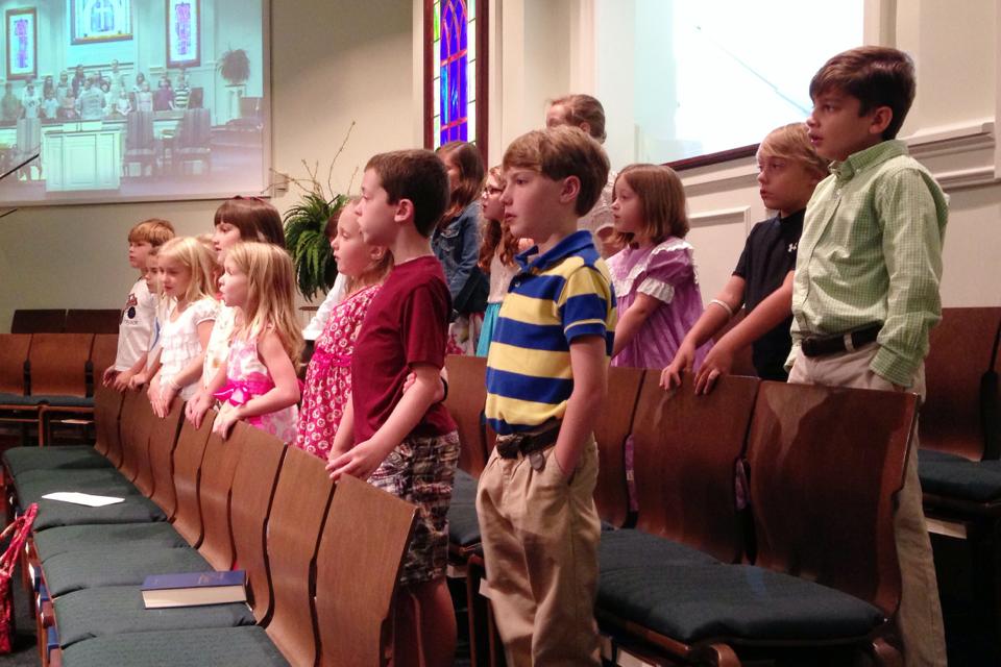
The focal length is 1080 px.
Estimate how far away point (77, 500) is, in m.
3.953
